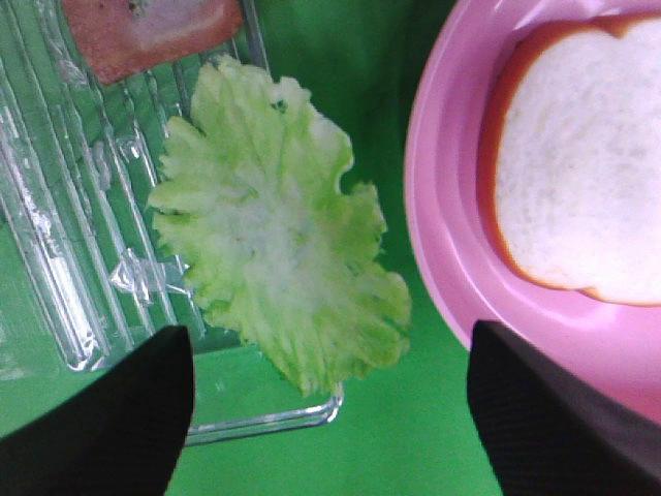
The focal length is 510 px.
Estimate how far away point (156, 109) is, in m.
0.195
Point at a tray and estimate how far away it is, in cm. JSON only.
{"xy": [88, 286], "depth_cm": 21.7}
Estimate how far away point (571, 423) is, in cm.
7.7
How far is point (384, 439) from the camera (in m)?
0.237
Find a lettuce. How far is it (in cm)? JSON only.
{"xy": [281, 248], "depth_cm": 16.2}
